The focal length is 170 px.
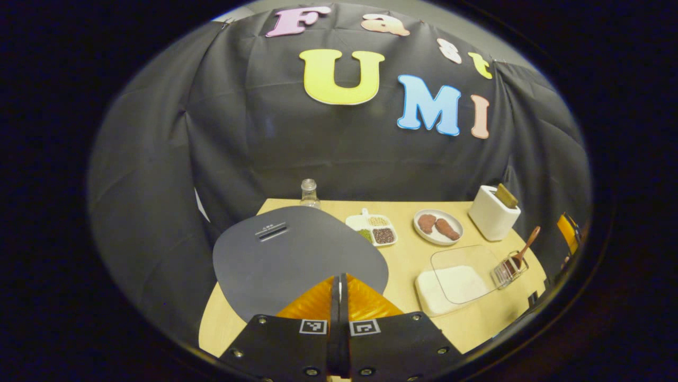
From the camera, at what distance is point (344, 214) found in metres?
0.701

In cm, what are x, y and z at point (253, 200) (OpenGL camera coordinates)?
(-40.0, -3.5, -72.6)

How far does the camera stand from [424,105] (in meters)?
0.593

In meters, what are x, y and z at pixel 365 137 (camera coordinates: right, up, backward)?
(0.112, 0.269, -0.667)

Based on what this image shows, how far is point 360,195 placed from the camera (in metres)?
0.817

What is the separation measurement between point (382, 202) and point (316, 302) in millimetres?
741

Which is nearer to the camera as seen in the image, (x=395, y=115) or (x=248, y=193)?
(x=395, y=115)

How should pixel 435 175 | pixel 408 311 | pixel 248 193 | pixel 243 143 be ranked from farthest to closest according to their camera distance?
pixel 435 175
pixel 248 193
pixel 243 143
pixel 408 311

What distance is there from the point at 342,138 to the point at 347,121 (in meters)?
0.083

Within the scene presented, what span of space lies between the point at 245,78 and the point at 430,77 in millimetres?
818

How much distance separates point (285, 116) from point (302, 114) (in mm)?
69

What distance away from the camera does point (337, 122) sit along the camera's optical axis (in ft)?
2.048

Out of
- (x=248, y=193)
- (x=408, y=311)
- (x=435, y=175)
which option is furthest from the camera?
(x=435, y=175)

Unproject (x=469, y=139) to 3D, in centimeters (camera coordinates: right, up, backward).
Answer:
(71.0, 33.2, -67.3)

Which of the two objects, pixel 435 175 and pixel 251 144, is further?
pixel 435 175

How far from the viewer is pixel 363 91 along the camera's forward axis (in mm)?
561

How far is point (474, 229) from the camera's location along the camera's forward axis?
0.548 metres

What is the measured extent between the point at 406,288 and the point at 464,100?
972 millimetres

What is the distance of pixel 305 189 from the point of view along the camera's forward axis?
492 millimetres

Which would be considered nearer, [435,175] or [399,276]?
[399,276]

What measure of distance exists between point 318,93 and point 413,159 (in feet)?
1.751

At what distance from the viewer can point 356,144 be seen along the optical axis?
0.680 meters

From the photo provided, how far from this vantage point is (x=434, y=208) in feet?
2.392
